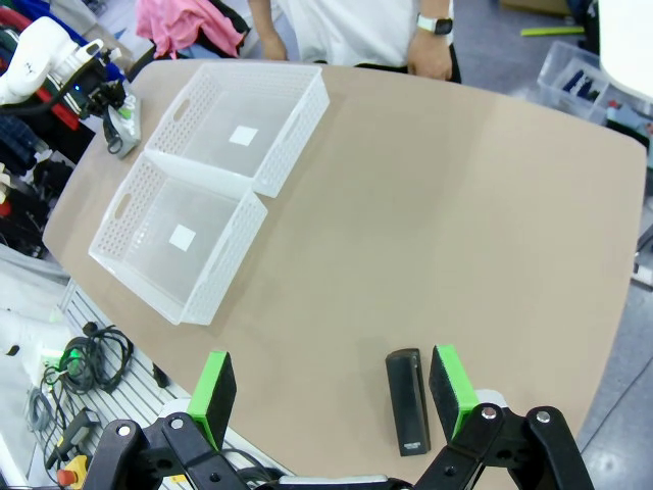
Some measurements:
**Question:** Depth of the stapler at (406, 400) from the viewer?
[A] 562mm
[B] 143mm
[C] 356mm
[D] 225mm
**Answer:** [C]

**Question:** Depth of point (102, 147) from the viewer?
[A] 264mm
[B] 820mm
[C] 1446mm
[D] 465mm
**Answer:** [B]

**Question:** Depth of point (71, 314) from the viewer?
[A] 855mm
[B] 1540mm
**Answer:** [A]

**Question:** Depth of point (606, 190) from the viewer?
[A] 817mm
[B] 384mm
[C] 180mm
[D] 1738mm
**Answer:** [B]

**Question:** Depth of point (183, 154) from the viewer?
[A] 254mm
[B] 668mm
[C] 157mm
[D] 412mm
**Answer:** [B]

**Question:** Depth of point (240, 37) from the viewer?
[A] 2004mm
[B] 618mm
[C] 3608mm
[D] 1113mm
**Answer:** [A]

